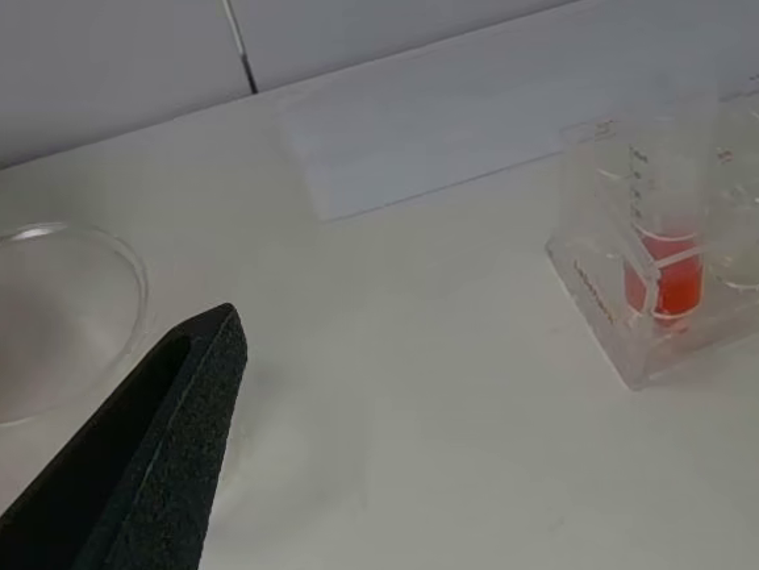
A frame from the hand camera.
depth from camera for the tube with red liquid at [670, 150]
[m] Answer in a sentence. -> The camera depth at the tube with red liquid at [670, 150] is 0.334m.
